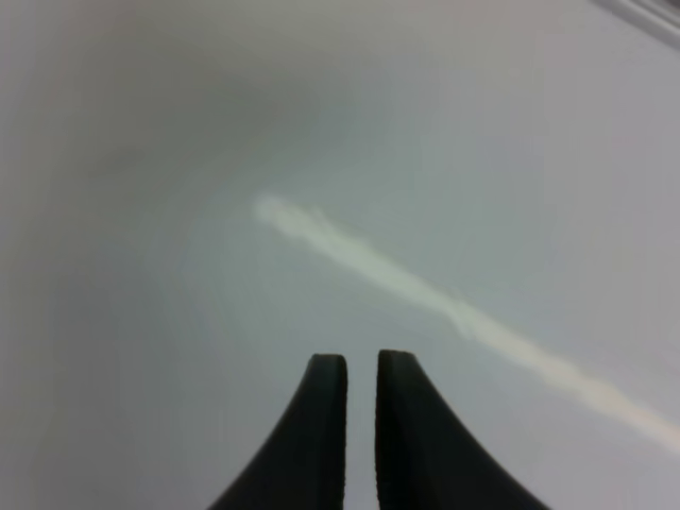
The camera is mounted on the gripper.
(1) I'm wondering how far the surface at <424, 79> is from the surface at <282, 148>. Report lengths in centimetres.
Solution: 7.3
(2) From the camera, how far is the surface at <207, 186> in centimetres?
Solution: 29.0
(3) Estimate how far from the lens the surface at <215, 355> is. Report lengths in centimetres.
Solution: 27.7
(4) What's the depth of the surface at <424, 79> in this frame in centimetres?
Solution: 29.9
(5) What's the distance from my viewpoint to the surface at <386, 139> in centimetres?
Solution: 29.4
